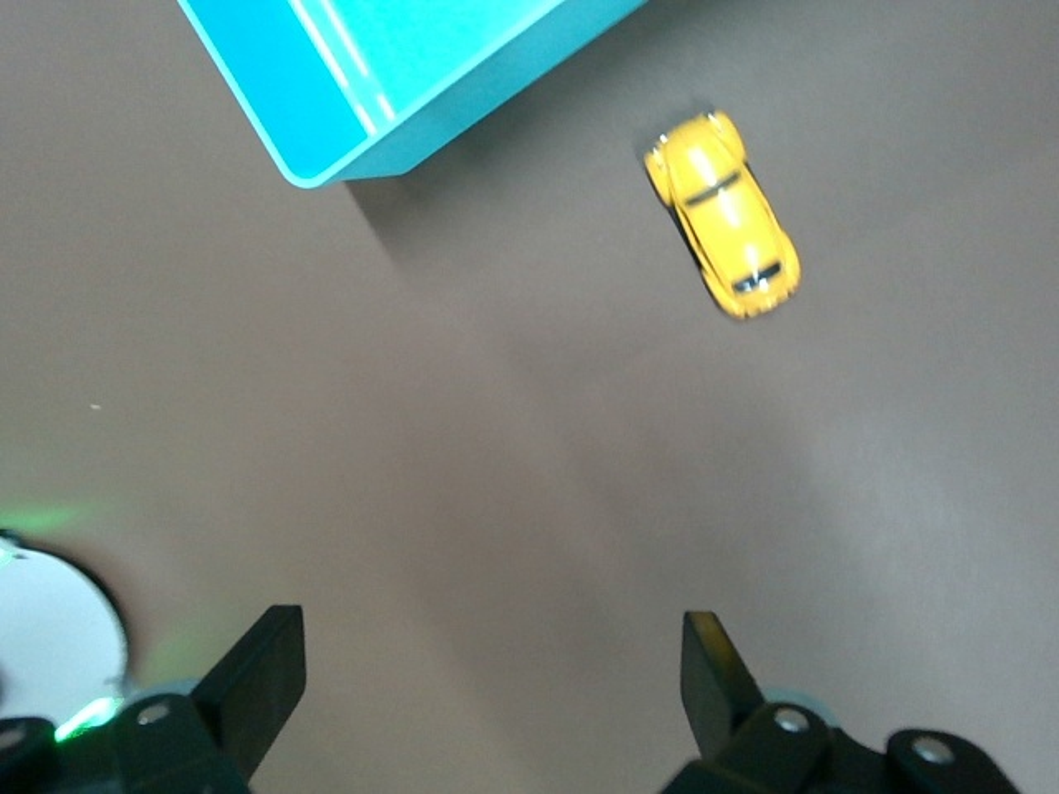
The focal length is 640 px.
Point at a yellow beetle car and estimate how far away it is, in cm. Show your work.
Location: (700, 172)
Opposite edges: (679, 126), (769, 310)
Apparent span = √((769 − 679)² + (310 − 126)²) = 205 px
Real span ≈ 10.5 cm
Distance = focal length × real span / apparent span = 640 × 10.5 / 205 = 32.8 cm
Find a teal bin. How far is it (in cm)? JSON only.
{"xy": [354, 90], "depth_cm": 36.9}
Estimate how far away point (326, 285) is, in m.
0.407
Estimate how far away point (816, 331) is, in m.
0.357
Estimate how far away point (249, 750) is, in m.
0.123
